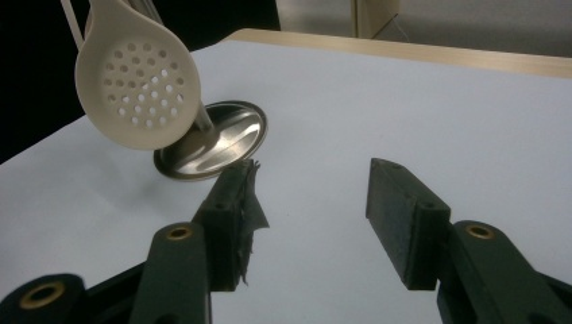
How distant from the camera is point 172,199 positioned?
0.993 ft

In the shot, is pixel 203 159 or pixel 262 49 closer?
pixel 203 159

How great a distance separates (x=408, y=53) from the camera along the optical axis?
0.444 meters

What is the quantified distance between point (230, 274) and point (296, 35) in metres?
0.559

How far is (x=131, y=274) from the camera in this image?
6.4 centimetres

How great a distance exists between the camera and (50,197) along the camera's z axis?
13.43 inches

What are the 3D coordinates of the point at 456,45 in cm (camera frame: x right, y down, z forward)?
(91.3, -62.6, 154.3)

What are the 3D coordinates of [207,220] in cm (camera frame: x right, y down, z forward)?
(-2.0, 1.5, 7.4)

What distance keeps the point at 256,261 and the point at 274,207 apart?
5.3 cm

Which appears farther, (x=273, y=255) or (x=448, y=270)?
(x=273, y=255)

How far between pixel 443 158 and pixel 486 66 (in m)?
0.198

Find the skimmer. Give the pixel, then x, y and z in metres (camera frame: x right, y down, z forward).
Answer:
(138, 91), at (-0.141, -0.069, 0.281)

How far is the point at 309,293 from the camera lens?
0.693 feet

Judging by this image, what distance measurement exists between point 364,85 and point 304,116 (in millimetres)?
93

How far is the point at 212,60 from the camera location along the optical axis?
519mm

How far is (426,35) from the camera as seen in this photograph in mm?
1671

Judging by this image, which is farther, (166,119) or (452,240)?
(166,119)

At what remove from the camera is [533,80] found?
0.320 m
